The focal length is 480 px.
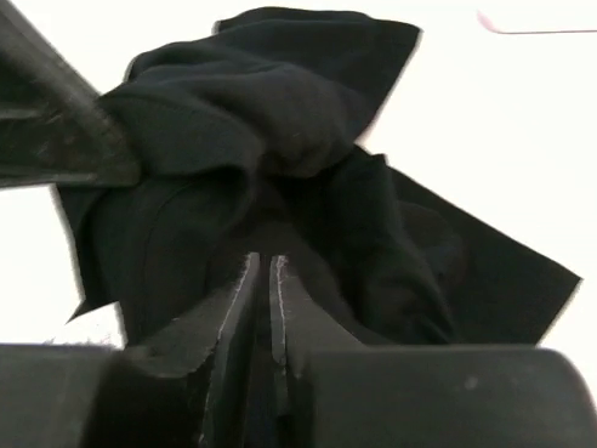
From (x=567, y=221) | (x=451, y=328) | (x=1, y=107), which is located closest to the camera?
(x=1, y=107)

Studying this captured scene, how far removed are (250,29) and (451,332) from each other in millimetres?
221

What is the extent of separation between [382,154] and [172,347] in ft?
0.77

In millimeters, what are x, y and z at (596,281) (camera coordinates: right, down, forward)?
(188, 36, 304)

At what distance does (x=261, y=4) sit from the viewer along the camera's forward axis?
405 mm

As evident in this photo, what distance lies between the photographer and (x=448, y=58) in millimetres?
373

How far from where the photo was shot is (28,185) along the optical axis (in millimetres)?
147

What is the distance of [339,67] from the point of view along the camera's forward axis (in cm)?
32.6

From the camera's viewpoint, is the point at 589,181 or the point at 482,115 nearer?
the point at 589,181

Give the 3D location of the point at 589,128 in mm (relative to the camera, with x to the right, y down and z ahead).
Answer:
(209, -69, 343)

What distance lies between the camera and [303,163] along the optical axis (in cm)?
26.3

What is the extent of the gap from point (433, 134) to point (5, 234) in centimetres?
32.1

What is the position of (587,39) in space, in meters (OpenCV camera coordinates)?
(0.226, -0.144, 0.372)

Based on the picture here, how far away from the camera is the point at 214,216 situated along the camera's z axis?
0.17 m

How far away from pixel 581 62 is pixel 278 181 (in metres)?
0.26

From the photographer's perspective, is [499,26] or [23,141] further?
[499,26]

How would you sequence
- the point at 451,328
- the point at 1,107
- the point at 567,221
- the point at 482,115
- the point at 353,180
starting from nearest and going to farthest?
the point at 1,107 → the point at 451,328 → the point at 353,180 → the point at 567,221 → the point at 482,115

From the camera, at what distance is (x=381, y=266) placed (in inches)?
10.12

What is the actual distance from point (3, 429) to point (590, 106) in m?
0.41

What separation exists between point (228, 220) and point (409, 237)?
0.473ft

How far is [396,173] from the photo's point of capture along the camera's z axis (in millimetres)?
335

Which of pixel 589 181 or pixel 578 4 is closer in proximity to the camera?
pixel 589 181

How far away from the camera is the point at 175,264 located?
165 millimetres
